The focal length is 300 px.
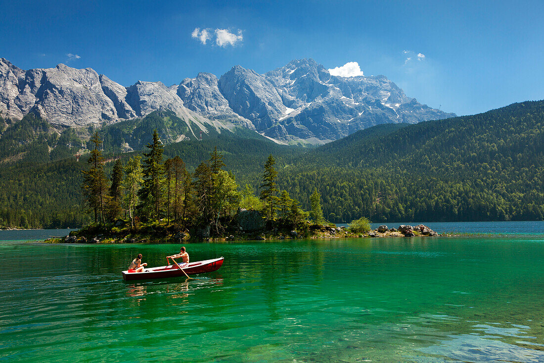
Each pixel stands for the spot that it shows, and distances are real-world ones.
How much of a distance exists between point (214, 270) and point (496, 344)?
22529mm

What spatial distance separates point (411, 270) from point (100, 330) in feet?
87.3

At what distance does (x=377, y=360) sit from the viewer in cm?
965

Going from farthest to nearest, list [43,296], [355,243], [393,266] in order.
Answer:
[355,243], [393,266], [43,296]

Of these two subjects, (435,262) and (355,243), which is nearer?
(435,262)

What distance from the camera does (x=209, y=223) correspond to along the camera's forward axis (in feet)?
253

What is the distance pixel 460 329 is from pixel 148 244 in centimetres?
6139

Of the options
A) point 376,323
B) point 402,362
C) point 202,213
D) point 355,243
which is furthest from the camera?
point 202,213

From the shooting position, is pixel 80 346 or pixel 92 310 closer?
pixel 80 346

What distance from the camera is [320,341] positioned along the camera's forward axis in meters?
11.4

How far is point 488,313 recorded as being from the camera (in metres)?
15.1

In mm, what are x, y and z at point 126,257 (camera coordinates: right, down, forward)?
(-19766, 10304, 40500)

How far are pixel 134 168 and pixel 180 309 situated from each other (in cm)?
6853

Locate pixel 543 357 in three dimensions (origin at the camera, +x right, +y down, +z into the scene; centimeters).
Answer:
(887, 573, 970)

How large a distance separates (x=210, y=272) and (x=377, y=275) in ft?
50.4

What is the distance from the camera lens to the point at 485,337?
11586mm

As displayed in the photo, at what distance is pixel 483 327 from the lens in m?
12.9

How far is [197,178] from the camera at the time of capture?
3132 inches

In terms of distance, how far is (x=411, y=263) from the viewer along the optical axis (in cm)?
3331

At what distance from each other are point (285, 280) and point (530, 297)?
51.9 ft

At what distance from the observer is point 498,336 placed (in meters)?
11.8

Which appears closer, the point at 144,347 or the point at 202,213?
the point at 144,347

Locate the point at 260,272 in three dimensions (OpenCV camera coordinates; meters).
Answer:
(-1.10, 8.55, 28.11)
